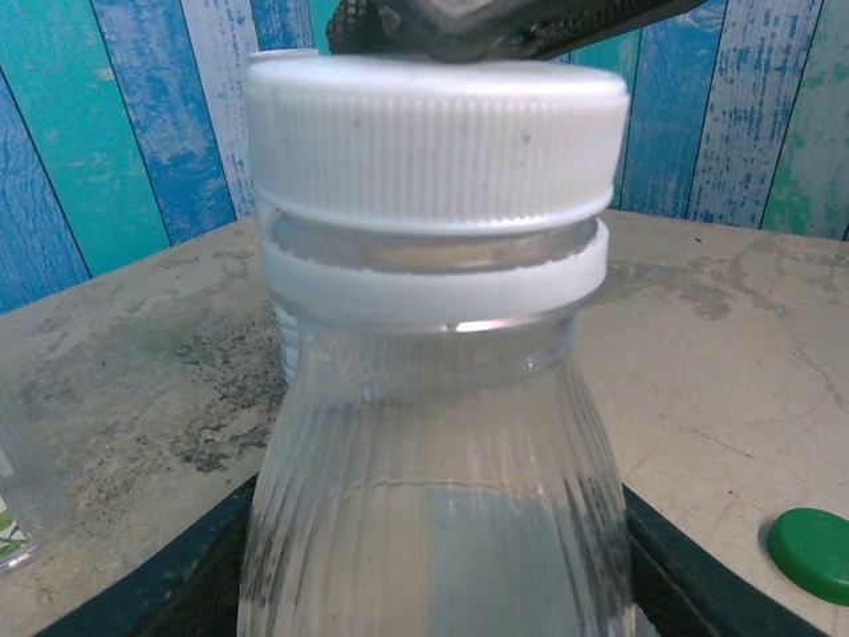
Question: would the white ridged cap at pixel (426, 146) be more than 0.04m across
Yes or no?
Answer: no

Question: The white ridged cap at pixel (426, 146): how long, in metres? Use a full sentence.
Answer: A ruler laid along the white ridged cap at pixel (426, 146) would read about 0.043m.

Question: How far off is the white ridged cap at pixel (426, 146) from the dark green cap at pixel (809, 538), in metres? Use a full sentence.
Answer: The dark green cap at pixel (809, 538) and the white ridged cap at pixel (426, 146) sit about 0.260m from each other.

